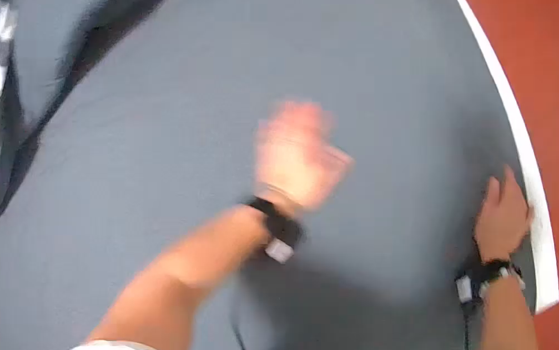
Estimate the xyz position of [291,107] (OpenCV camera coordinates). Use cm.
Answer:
(1.8, -9.6, 48.8)

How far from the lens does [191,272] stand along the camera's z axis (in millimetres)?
313

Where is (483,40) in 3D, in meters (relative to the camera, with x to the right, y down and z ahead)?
(0.393, -0.234, 0.521)

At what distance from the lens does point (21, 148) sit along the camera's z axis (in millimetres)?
625

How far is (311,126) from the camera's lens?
47.8cm

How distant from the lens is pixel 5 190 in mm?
662

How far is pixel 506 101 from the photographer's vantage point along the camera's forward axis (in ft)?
1.679

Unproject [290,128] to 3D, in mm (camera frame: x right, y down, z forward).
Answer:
(16, -66, 483)

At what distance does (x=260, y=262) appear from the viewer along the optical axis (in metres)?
0.467

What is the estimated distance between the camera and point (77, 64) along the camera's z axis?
0.565 metres

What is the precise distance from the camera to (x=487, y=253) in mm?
429

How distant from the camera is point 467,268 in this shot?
1.431 ft

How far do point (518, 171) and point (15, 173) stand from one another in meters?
1.074

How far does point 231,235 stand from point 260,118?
20.6 cm
